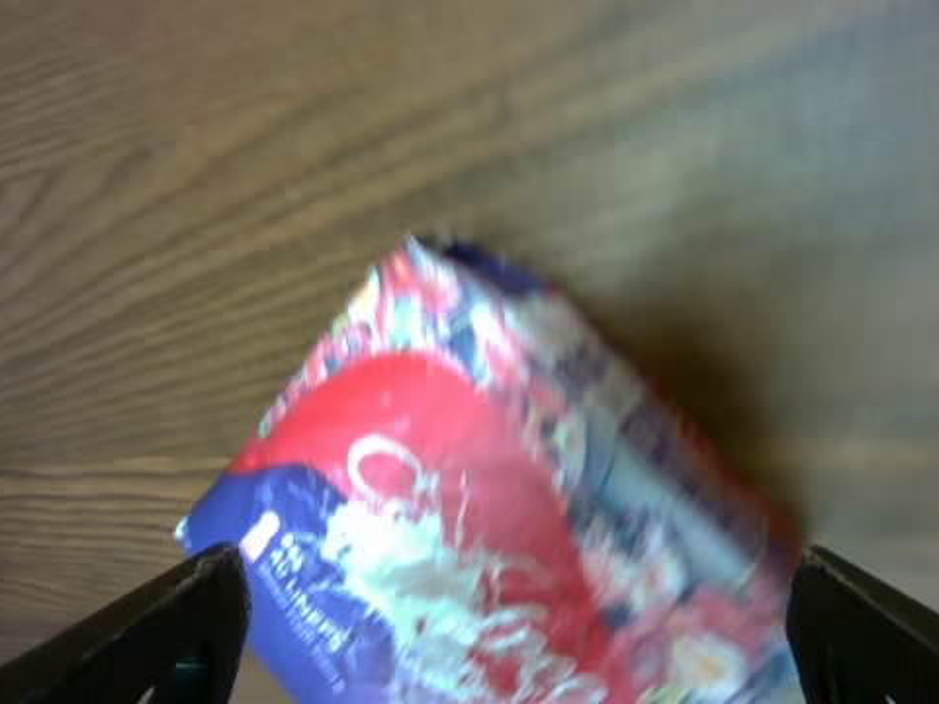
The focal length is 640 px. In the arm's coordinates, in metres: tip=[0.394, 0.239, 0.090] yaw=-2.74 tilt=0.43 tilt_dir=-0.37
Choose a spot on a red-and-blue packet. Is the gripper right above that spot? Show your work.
Red-and-blue packet: pixel (509, 546)
Where the gripper would land: (576, 489)
Offset right in the image ≈ -0.014 m
Offset up in the image ≈ -0.013 m
Image right, in the arm's axes = (cos(yaw), sin(yaw)) = (cos(-2.74), sin(-2.74)) = (-0.920, -0.391)
Image up, in the arm's axes = (-sin(yaw), cos(yaw)) = (0.391, -0.920)
Move = offset right × image right + offset up × image up = -0.014 × (-0.920, -0.391) + (-0.013) × (0.391, -0.920) = (0.008, 0.017) m
Goal = tip + move = (0.394, 0.239) + (0.008, 0.017) = (0.402, 0.256) m
Length of the move = √(0.008² + 0.017²) = 0.019 m
Lined up (within 0.02 m)? 0.019 < 0.02, so yes
